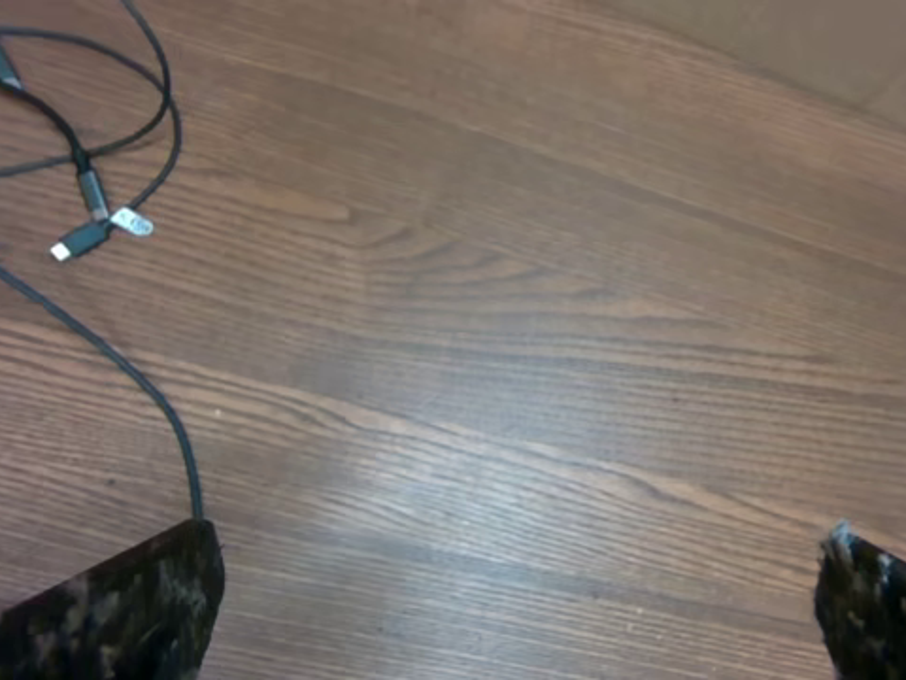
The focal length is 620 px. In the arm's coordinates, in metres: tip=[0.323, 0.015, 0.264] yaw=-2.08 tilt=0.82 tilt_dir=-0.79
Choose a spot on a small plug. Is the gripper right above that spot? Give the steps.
Small plug: pixel (83, 238)
Spot straight below the gripper: (383, 548)
Error right in the picture ≈ -0.178 m
Error up in the picture ≈ 0.161 m
Picture right, in the arm's axes = (cos(yaw), sin(yaw)) = (cos(-2.08), sin(-2.08)) = (-0.487, -0.873)
Picture up, in the arm's axes = (-sin(yaw), cos(yaw)) = (0.873, -0.487)
Move = error right × picture right + error up × picture up = -0.178 × (-0.487, -0.873) + 0.161 × (0.873, -0.487) = (0.227, 0.077) m
New position = tip + move = (0.323, 0.015) + (0.227, 0.077) = (0.550, 0.092) m
Distance to move = √(0.227² + 0.077²) = 0.240 m
Lined up (within 0.02 m)? 0.240 ≥ 0.02, so no
